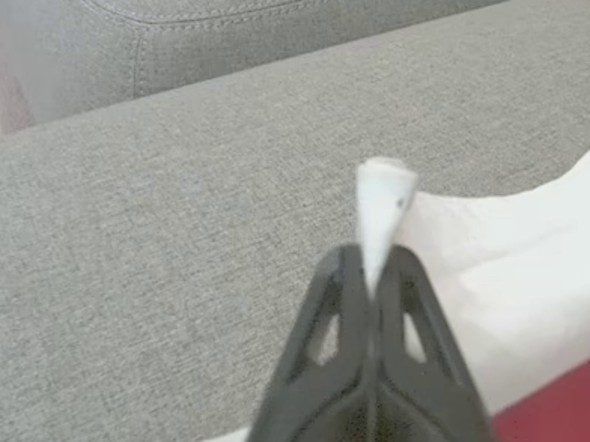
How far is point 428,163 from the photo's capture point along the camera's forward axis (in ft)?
0.88

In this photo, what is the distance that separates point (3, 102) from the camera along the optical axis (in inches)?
39.66

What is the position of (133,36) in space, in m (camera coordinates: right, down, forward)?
(-0.101, -0.117, 0.476)

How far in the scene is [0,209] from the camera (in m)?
0.27

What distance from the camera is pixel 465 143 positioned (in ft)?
0.90

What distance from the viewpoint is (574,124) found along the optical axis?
0.28 m

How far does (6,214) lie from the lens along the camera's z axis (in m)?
0.27

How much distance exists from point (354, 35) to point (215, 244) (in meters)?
0.30

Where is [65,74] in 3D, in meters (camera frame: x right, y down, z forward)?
(-0.158, -0.102, 0.527)

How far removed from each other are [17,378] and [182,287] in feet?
0.17

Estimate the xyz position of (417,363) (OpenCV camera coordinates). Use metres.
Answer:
(0.014, 0.016, 0.082)

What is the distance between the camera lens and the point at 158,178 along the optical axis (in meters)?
0.28

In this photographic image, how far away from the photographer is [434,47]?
1.174 ft

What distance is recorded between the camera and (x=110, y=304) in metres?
0.23
